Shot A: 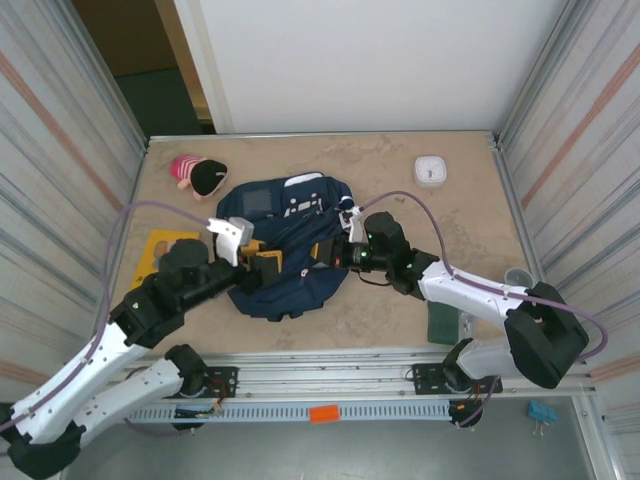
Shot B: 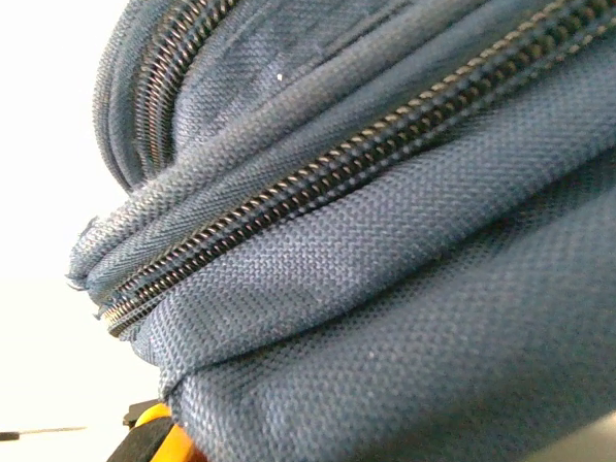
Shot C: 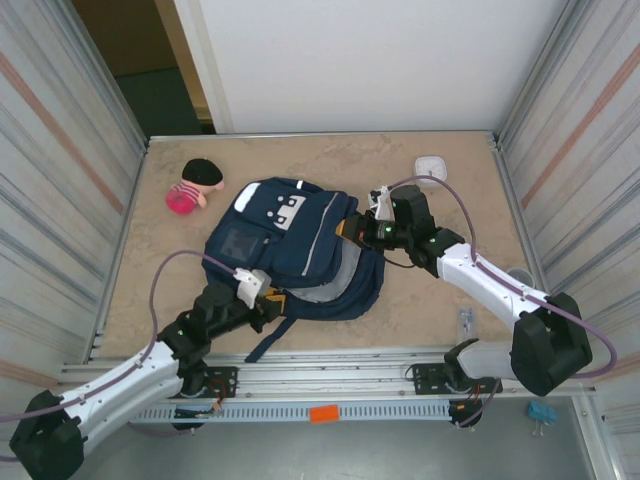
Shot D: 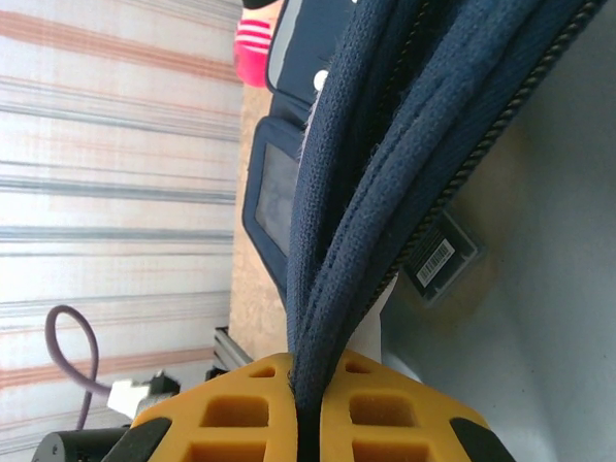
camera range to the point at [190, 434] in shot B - 58 millimetres
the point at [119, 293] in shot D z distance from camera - 688 millimetres
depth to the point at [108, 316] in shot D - 686 millimetres
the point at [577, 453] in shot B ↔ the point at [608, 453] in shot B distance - 14 millimetres
